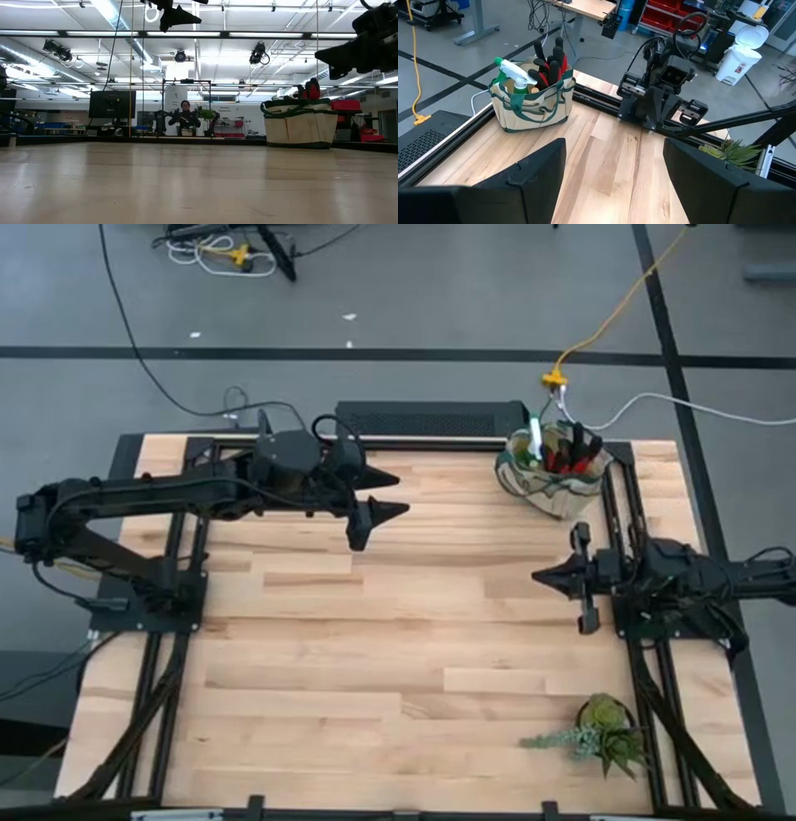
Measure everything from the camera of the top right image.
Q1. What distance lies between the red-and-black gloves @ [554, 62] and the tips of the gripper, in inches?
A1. 14.6 inches

